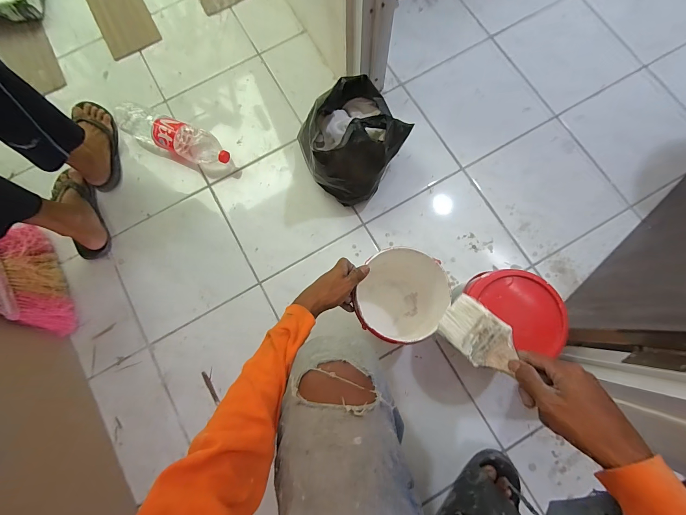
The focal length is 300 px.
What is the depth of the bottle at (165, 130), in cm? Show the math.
Edges: (113, 114), (231, 159)
Actual span ≈ 32.9 cm
Span in the image = √((231 − 113)² + (159 − 114)²) = 126 px
Depth = focal length × actual span ÷ span in the image = 300 × 32.9 ÷ 126 = 78.3 cm
